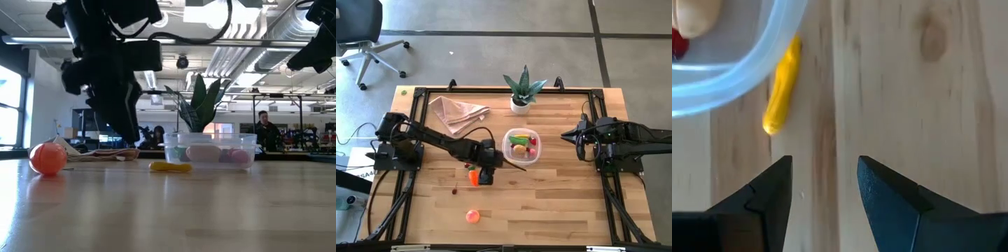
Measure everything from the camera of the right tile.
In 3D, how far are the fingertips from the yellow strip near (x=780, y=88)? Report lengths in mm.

about 69 millimeters

